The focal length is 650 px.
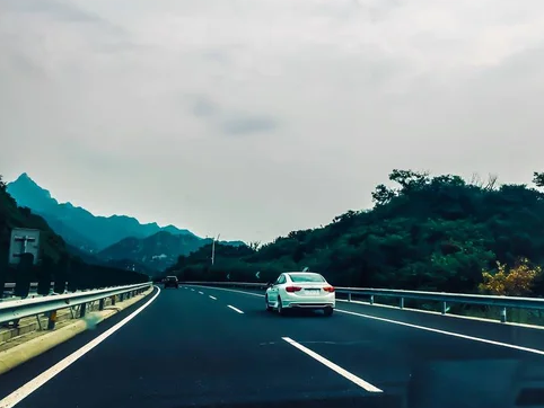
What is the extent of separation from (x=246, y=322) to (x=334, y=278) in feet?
170

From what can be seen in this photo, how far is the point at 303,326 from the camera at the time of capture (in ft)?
54.6

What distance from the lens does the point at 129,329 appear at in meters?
15.4

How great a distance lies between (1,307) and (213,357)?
323cm

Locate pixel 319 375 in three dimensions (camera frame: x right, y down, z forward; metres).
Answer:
(0.63, 2.25, 8.49)

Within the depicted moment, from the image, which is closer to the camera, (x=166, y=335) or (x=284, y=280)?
(x=166, y=335)

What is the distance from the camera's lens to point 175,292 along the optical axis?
166ft

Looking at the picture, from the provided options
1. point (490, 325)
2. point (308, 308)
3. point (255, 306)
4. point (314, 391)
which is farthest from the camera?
point (255, 306)

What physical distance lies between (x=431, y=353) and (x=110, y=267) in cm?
2296

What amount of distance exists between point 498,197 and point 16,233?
65724 mm

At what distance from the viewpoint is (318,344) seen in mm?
12296

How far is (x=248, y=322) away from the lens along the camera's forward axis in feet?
57.3

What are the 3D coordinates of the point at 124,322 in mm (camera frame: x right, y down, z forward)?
(-3916, 3173, 17526)

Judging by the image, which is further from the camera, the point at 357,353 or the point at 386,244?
the point at 386,244

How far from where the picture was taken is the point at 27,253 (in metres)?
16.9

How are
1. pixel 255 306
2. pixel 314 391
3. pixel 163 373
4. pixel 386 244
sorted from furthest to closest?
1. pixel 386 244
2. pixel 255 306
3. pixel 163 373
4. pixel 314 391

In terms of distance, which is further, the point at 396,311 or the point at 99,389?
the point at 396,311

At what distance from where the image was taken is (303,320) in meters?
18.7

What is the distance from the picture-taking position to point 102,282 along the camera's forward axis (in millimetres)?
27639

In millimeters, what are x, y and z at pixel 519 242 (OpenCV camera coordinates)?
(23461, 3691, 60994)

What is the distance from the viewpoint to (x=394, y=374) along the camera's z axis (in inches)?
335

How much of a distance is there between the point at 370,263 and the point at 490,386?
188 ft

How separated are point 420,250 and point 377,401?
191ft
